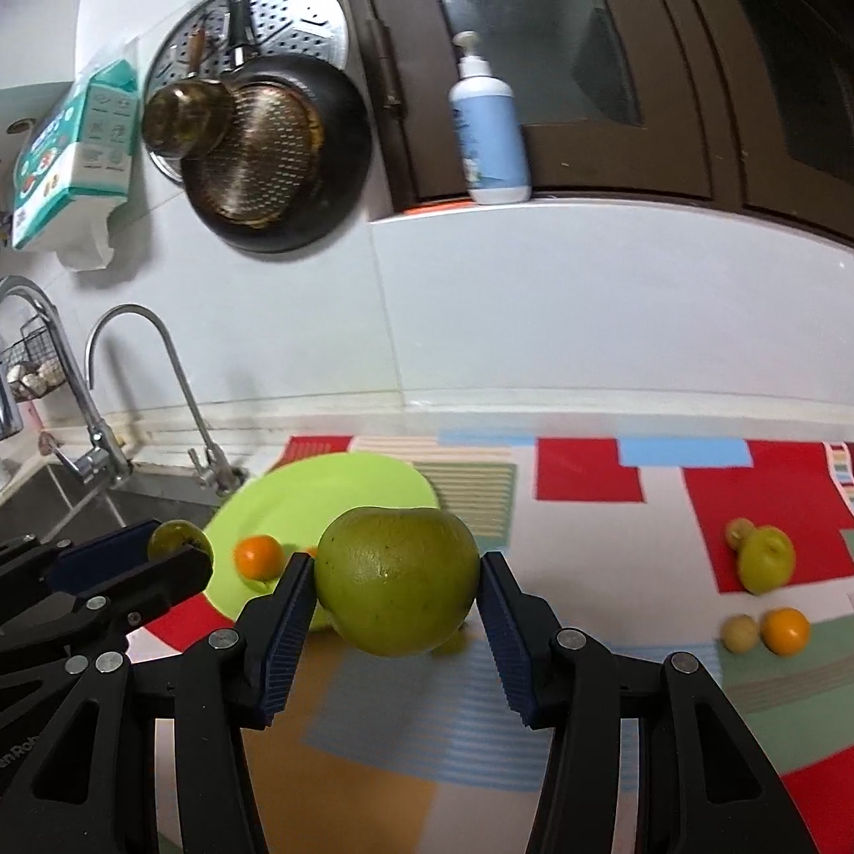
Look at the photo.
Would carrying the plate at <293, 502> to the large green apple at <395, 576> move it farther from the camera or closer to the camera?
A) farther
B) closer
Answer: B)
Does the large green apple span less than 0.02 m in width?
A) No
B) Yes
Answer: A)
